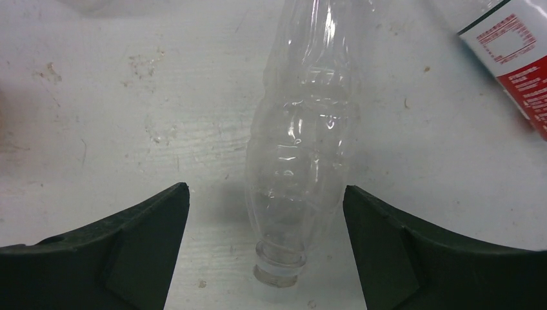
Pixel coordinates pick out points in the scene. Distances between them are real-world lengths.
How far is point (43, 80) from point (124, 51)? 6.3cm
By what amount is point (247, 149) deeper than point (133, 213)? 9.7cm
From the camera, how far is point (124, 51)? 20.0cm
